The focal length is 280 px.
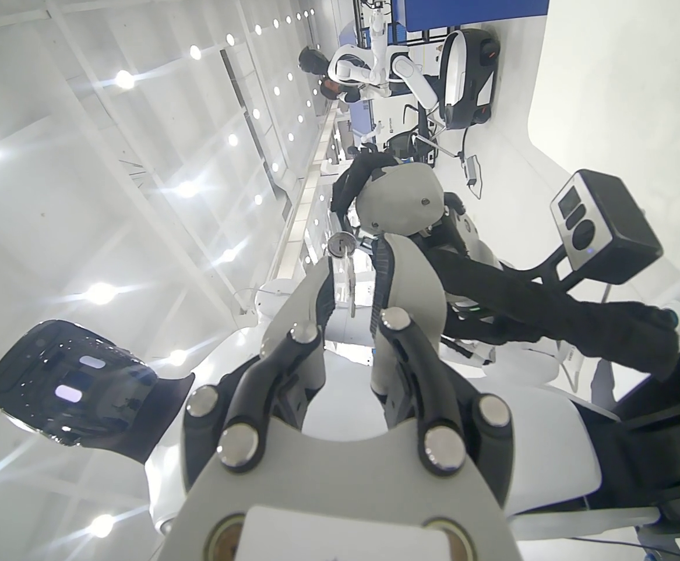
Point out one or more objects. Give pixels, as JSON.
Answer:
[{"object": "key", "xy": [352, 282]}, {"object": "lock", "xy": [340, 245]}]

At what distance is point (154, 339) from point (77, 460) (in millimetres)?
1393

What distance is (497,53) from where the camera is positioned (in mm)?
1457

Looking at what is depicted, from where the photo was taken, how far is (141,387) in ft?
1.500

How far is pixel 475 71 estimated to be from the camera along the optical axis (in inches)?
58.69

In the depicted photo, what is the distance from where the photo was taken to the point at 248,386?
7.6 cm

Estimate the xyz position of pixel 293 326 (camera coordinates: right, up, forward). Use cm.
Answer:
(-1.5, -1.5, 9.4)

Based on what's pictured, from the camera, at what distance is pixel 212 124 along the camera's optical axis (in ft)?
14.151

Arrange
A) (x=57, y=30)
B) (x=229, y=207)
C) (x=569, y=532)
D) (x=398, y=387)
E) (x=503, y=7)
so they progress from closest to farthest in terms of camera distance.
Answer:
(x=398, y=387) → (x=569, y=532) → (x=503, y=7) → (x=57, y=30) → (x=229, y=207)

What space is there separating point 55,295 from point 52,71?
2.222m

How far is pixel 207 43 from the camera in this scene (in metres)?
4.042

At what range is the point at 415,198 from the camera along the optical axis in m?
0.195

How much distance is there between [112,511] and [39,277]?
8.307ft

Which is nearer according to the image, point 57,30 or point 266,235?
point 57,30

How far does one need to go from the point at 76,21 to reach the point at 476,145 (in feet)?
14.613

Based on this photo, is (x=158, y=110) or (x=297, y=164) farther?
(x=297, y=164)

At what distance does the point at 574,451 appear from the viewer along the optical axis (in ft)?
1.259

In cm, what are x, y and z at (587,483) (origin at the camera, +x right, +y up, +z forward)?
(32.3, -26.7, 36.3)
